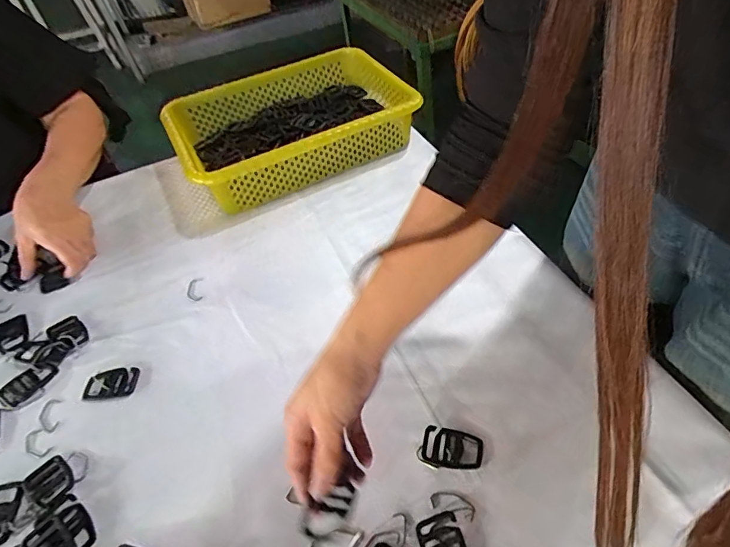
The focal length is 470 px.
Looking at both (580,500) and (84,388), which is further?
(84,388)

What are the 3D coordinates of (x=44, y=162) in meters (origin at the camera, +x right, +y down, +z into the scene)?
(-0.431, -0.152, 0.698)

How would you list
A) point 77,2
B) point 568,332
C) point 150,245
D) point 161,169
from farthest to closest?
1. point 77,2
2. point 161,169
3. point 150,245
4. point 568,332

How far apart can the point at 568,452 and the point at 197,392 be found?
37.7cm

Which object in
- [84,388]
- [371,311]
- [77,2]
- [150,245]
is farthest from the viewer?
[77,2]

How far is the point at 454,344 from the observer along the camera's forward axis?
0.508 meters

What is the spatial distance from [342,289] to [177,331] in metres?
0.196

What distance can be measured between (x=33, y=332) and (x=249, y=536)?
375mm

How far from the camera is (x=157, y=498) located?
45.2 centimetres

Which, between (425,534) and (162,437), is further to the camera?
(162,437)

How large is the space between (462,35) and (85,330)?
3.919ft

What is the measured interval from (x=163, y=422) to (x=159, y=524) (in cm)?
10.0

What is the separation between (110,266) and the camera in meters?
0.662

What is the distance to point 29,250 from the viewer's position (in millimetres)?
661

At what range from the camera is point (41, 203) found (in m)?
0.653

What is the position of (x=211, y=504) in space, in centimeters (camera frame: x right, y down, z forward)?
(-13.3, 20.6, 44.1)

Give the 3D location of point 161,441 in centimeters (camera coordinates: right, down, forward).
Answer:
(-19.4, 16.5, 48.9)

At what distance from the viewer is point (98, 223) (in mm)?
705

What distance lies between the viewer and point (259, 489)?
44.3 centimetres

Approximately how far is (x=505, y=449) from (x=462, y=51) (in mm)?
1211

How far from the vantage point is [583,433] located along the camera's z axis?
410 millimetres

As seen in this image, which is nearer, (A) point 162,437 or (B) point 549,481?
(B) point 549,481

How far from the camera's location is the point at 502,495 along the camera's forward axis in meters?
0.399
